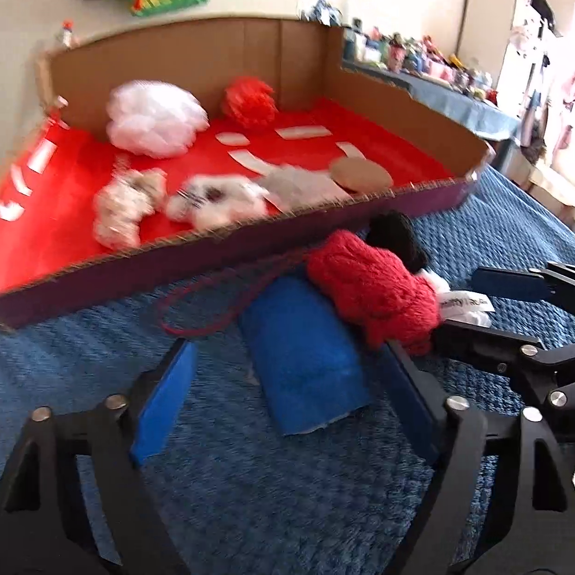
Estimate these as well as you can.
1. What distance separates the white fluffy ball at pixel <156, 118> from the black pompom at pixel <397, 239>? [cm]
21.9 centimetres
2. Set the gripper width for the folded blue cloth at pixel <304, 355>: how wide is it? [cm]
4.6 centimetres
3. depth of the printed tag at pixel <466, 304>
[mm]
124 millimetres
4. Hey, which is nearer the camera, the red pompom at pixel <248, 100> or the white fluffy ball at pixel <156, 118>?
the white fluffy ball
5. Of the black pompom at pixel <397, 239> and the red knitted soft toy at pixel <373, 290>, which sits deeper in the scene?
the black pompom
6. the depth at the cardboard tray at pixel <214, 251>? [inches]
5.1 inches
